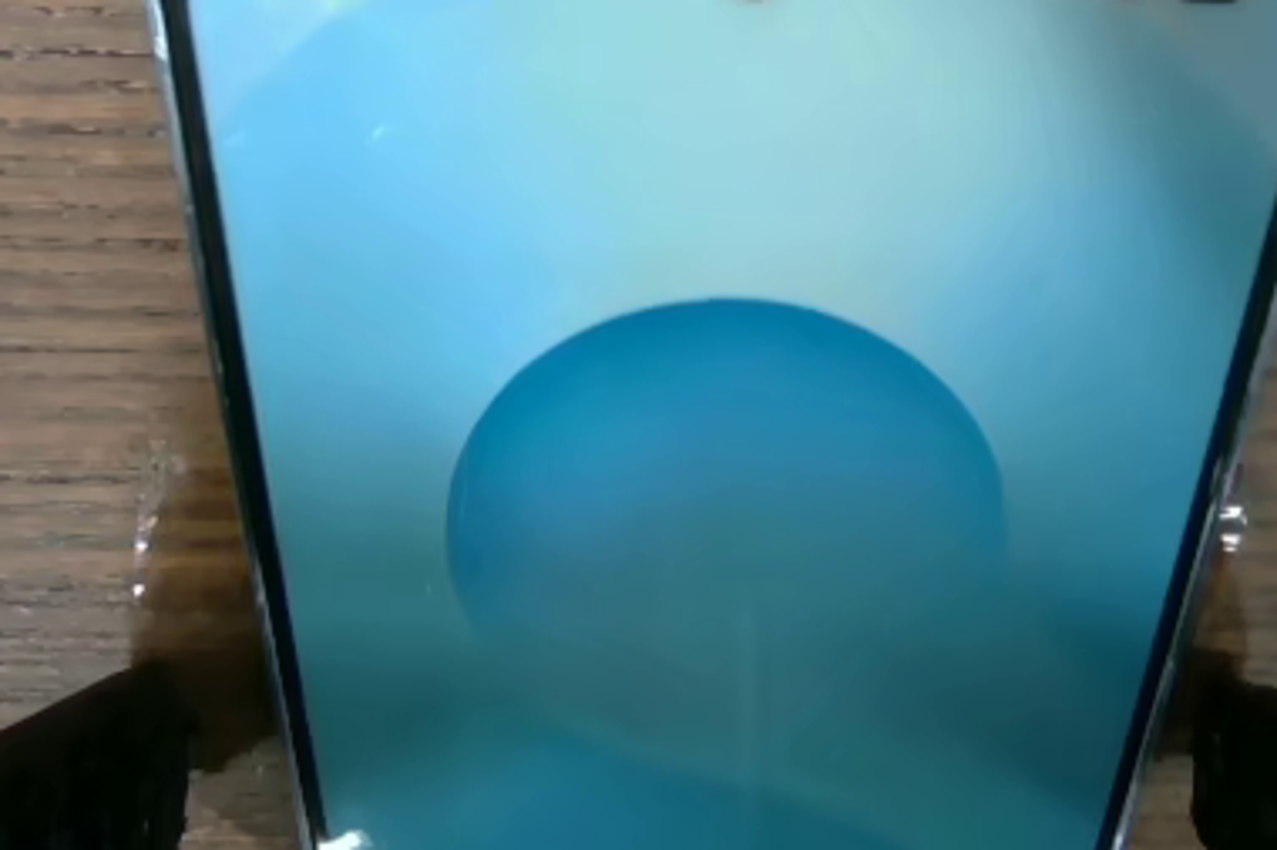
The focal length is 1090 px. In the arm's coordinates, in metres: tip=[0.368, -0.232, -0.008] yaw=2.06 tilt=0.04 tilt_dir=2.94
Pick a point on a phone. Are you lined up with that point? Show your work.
Phone: pixel (751, 179)
Going straight down, the gripper lands at: (699, 734)
Offset right in the picture ≈ 0.004 m
Offset up in the picture ≈ 0.051 m
Picture right, in the arm's axes = (cos(yaw), sin(yaw)) = (cos(2.06), sin(2.06)) = (-0.470, 0.883)
Picture up, in the arm's axes = (-sin(yaw), cos(yaw)) = (-0.883, -0.470)
Move = offset right × picture right + offset up × picture up = 0.004 × (-0.470, 0.883) + 0.051 × (-0.883, -0.470) = (-0.047, -0.020) m
New position = tip + move = (0.368, -0.232) + (-0.047, -0.020) = (0.321, -0.252) m
Distance to move = √((-0.047)² + (-0.020)²) = 0.051 m
Lined up (within 0.02 m)? 0.051 ≥ 0.02, so no
